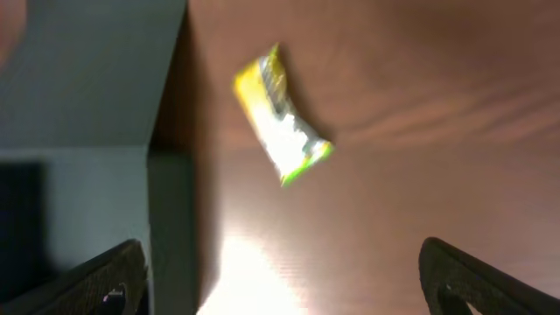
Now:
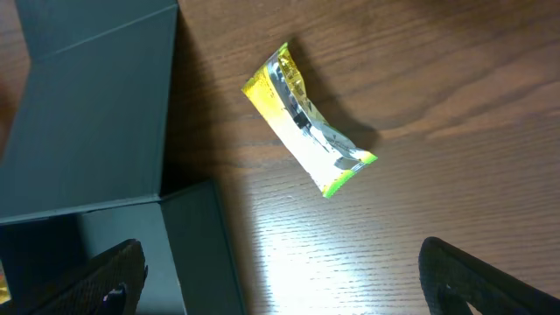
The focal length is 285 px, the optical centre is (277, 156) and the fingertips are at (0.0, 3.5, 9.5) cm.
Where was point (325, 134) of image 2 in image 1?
[296, 122]
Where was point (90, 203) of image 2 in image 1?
[82, 146]
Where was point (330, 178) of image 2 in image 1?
[292, 166]
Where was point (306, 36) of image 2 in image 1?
[293, 43]
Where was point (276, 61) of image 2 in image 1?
[267, 57]
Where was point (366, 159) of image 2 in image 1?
[324, 151]
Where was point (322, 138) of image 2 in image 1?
[294, 125]
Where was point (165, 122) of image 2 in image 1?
[164, 93]
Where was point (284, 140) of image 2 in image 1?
[259, 126]
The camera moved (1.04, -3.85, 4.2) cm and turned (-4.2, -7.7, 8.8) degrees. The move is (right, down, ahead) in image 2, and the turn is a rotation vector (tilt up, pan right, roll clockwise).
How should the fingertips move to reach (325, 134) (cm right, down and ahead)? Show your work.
In image 1: (296, 122)
Lens distortion: small
Without the rotation = (296, 122) rotated by (4.2, 7.7, -8.8) degrees = (328, 94)
Shift in y = 94 - 134 = -40 px
Pixels from centre = 94 - 156 = -62 px
Depth = (focal length × move down - pixels from centre × move ahead) / shift = (285 × (-3.85) - (-62) × 4.2) / (-40) = (-1097.25 - (-260.4)) / (-40) = -836.85 / (-40) = 20.9 cm
Right of the camera = (x - centre x) × depth / focal length = (325 - 277) × 20.9 / 285 = 3.5 cm
Down from the camera = (y - centre y) × depth / focal length = (134 - 156) × 20.9 / 285 = -1.6 cm
Offset = (right, down, depth) - fingertips = (3.5, -1.6, 20.9) - (0.0, 3.5, 9.5) = (3.5, -5.1, 11.4) cm
Between the fingers? no
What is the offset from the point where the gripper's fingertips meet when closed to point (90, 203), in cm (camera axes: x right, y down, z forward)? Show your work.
In image 1: (82, 146)
Lens distortion: small
Without the rotation = (82, 146) rotated by (4.2, 7.7, -8.8) degrees = (133, 152)
Shift in y = 152 - 203 = -51 px
Pixels from centre = 152 - 156 = -4 px
Depth = (focal length × move down - pixels from centre × move ahead) / shift = (285 × (-3.85) - (-4) × 4.2) / (-51) = (-1097.25 - (-16.8)) / (-51) = -1080.45 / (-51) = 21.2 cm
Right of the camera ≈ -14.1 cm
Down from the camera ≈ 3.6 cm
Offset = (right, down, depth) - fingertips = (-14.1, 3.6, 21.2) - (0.0, 3.5, 9.5) = (-14.1, 0.1, 11.7) cm
Between the fingers? no
